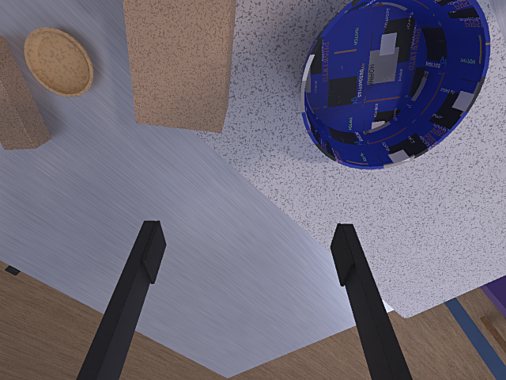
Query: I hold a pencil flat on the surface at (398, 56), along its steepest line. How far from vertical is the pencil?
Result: 90 deg
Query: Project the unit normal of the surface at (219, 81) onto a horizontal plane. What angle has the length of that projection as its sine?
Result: 0 deg
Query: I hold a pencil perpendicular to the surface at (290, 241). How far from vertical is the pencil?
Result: 0 deg
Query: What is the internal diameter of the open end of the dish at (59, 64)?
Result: 4.7cm
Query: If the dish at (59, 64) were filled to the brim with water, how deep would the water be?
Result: 0.7cm
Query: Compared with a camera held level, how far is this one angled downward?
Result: 57 deg
